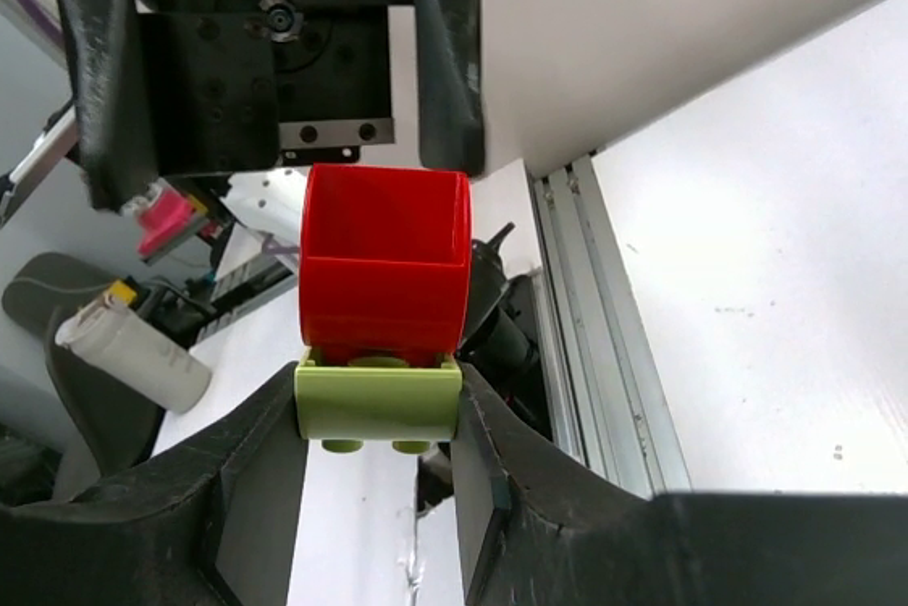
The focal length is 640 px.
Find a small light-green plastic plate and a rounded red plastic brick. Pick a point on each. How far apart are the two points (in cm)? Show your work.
Small light-green plastic plate: pixel (377, 391), depth ≈ 12.4 cm
Rounded red plastic brick: pixel (383, 259), depth ≈ 12.1 cm
Gap in the image plane ≈ 2.6 cm
Depth gap = 12.4 - 12.1 = 0.3 cm
Distance = √(gap in the image plane² + depth gap²) = √(2.6² + 0.3²) = 2.6 cm
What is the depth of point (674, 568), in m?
0.036
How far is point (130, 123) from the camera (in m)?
0.145
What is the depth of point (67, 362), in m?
1.632
